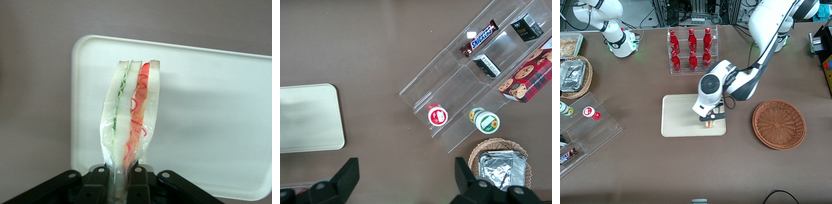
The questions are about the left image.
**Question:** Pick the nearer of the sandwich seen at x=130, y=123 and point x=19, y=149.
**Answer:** sandwich seen at x=130, y=123

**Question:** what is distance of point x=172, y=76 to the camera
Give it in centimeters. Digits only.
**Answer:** 27.1

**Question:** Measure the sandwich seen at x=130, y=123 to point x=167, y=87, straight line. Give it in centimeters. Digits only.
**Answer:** 15.9

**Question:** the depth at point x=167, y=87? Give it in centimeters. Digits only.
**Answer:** 27.6

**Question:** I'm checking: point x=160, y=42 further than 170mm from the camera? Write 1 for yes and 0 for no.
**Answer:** 1

